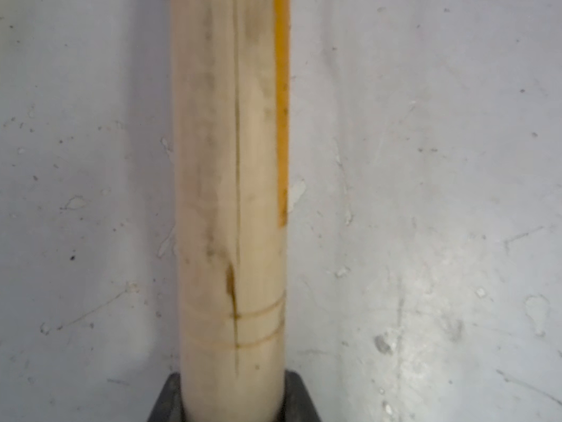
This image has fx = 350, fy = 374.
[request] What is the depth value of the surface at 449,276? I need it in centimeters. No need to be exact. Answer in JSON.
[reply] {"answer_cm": 11}
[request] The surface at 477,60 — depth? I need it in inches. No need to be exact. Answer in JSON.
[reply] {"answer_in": 4}
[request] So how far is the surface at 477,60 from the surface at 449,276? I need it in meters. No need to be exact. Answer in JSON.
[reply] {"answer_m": 0.06}
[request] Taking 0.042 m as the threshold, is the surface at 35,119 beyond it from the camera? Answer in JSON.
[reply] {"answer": true}
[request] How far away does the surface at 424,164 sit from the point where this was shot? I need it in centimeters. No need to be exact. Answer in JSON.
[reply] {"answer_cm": 11}
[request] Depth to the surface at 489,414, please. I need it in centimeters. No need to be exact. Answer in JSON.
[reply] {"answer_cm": 11}
